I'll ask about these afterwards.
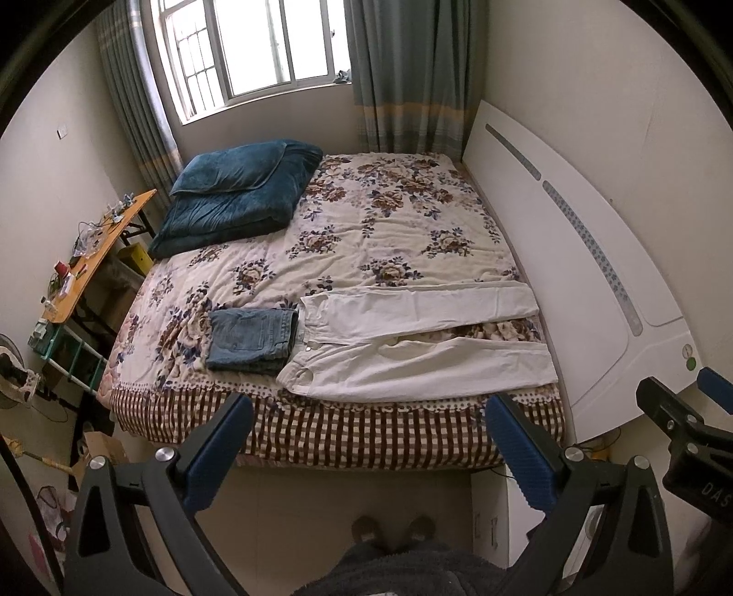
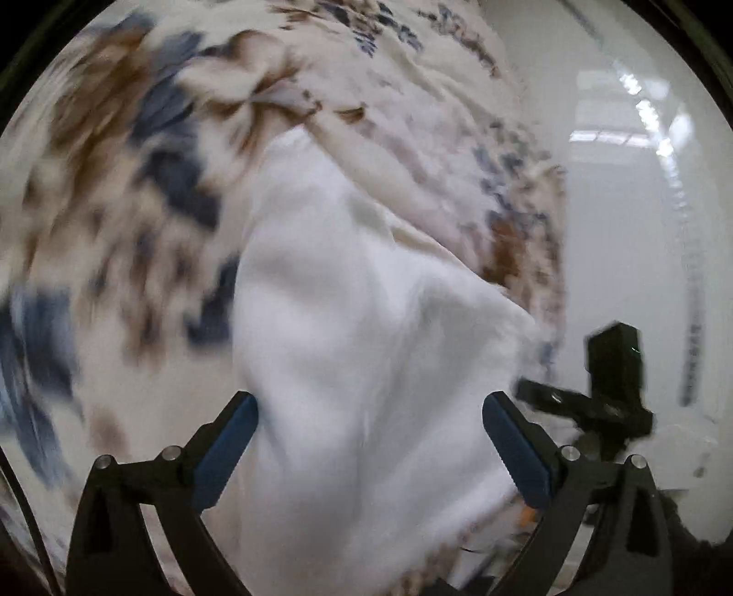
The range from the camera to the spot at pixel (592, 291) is 46 centimeters.
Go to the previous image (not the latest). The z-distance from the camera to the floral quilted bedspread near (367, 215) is 123 centimeters.
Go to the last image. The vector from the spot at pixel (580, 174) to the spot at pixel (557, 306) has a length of 35 centimeters.
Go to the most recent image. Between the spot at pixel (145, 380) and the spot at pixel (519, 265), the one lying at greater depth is the spot at pixel (519, 265).
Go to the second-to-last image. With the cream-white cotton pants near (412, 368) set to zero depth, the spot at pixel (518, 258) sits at 29 centimeters.
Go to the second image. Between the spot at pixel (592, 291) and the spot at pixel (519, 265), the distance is 33 centimeters.
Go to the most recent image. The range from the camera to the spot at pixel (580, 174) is 46 centimeters.
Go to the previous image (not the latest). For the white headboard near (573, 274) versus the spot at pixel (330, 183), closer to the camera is the white headboard near (573, 274).
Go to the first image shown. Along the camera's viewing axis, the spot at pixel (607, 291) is 60 centimeters out.
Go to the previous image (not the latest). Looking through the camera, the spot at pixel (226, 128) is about 161 centimeters away.
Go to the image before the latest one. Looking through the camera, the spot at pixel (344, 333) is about 87 centimeters away.
